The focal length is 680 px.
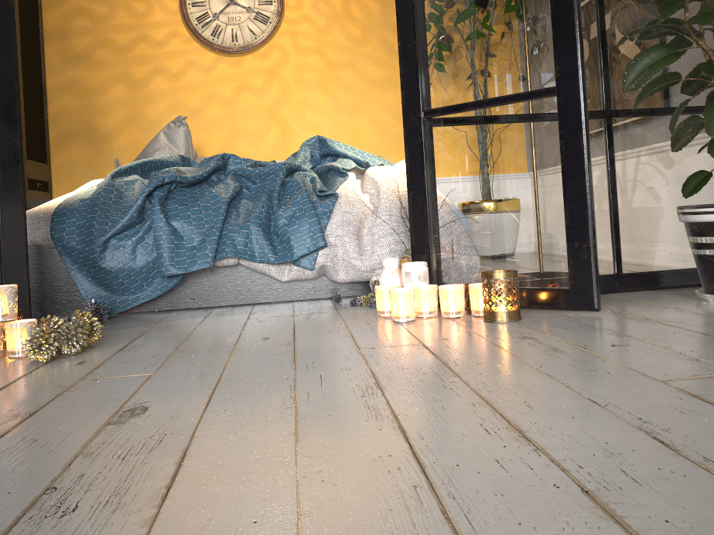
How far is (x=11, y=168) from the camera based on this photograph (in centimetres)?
218

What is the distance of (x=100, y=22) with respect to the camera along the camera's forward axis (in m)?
4.73

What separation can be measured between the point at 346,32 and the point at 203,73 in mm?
1082

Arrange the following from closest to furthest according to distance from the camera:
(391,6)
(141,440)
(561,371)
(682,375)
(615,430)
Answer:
(615,430), (141,440), (682,375), (561,371), (391,6)

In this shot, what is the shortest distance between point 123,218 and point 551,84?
5.31 ft

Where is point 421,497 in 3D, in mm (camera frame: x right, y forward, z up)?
(73, 787, -256)

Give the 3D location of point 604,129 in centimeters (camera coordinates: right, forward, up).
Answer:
(88, 239, 49)

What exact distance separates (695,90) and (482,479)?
1862 millimetres

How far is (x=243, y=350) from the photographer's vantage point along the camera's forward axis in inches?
69.8

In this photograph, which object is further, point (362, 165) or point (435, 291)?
point (362, 165)

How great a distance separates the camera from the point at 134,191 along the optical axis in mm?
2786

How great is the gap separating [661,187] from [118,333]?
193cm

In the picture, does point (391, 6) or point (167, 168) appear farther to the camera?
point (391, 6)

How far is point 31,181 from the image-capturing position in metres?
4.38

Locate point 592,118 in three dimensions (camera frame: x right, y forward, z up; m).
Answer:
(0.84, 2.38, 0.53)

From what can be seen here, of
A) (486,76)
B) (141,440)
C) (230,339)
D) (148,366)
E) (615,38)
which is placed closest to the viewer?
(141,440)

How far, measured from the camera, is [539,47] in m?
2.00

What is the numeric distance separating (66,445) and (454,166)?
151 cm

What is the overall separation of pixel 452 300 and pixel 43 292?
1.66 meters

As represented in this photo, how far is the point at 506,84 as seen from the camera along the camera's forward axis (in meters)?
2.08

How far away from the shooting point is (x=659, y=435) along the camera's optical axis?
93cm

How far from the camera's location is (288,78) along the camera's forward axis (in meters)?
4.88

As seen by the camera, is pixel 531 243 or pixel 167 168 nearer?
pixel 531 243
